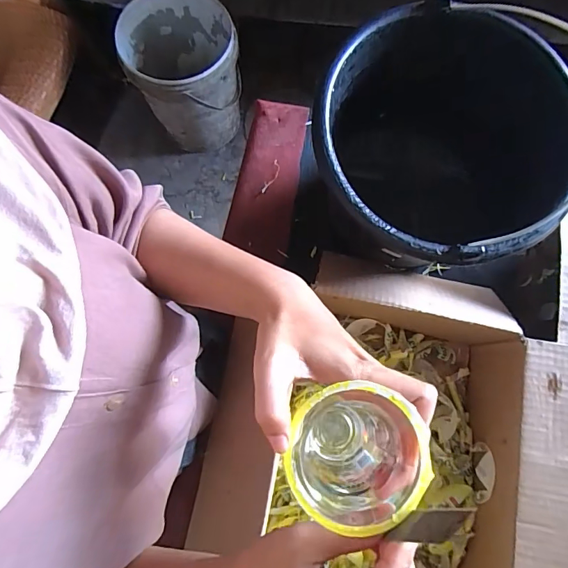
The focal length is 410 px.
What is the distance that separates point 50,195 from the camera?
0.770 ft

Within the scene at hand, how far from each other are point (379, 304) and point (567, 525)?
0.905 ft

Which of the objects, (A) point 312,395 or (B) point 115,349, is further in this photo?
(B) point 115,349

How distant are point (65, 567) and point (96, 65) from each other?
1369mm

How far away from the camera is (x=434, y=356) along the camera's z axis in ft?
1.81

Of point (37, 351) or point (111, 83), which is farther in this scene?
point (111, 83)

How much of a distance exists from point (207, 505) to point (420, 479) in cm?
32.4

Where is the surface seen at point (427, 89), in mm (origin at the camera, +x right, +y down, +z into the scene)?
(192, -260, 536)

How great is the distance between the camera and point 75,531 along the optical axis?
244mm

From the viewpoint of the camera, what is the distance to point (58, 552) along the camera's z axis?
23.5cm

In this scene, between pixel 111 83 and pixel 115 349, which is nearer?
pixel 115 349

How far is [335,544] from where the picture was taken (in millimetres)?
213

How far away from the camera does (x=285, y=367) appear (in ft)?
0.76

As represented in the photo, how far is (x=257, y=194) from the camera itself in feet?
2.03

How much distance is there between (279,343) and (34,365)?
0.12 m

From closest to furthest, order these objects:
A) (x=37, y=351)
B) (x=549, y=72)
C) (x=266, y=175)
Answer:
(x=37, y=351) → (x=549, y=72) → (x=266, y=175)

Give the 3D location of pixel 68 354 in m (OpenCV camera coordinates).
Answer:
(-0.109, 0.035, 0.213)

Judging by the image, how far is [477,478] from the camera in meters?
0.46

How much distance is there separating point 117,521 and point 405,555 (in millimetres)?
188

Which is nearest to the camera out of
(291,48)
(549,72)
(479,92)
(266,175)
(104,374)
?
(104,374)

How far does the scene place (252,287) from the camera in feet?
0.91

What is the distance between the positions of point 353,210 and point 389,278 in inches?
6.28

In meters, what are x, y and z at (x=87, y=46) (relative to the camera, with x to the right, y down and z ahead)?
(-0.579, -0.703, 1.205)
